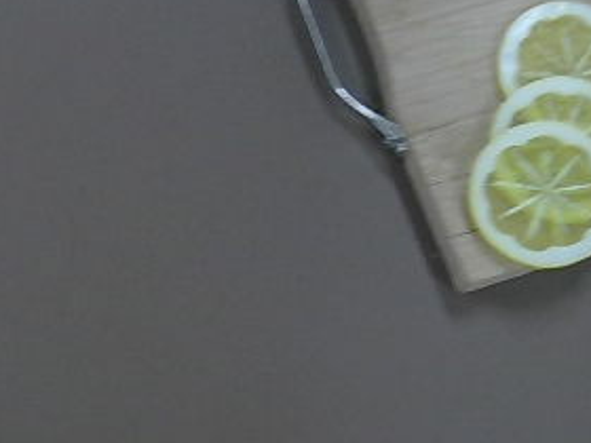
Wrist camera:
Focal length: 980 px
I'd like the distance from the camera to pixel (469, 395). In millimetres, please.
385mm

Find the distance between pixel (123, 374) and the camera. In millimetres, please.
380mm

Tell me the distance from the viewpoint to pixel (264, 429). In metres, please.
0.376m

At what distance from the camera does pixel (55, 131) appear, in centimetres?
40.7cm

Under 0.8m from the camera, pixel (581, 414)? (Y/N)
Y

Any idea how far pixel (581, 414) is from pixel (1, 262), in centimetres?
23.8cm

